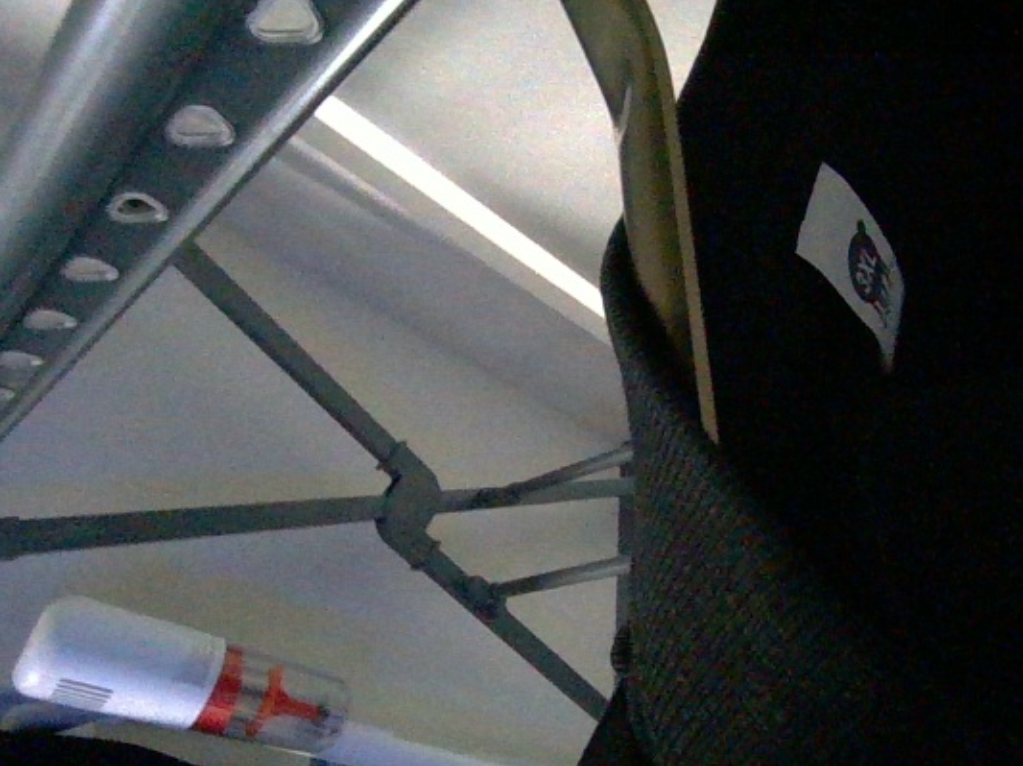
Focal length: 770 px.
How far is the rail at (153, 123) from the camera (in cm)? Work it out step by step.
Real size ≈ 6.8 cm
Edges: (60, 35), (230, 196)
Apparent size = √((230 - 60)² + (196 - 35)²) = 234 px
Distance = focal length × real size / apparent size = 770 × 6.8 / 234 = 22.4 cm
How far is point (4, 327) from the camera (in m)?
0.301
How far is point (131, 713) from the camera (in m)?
0.751
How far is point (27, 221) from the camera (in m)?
0.236
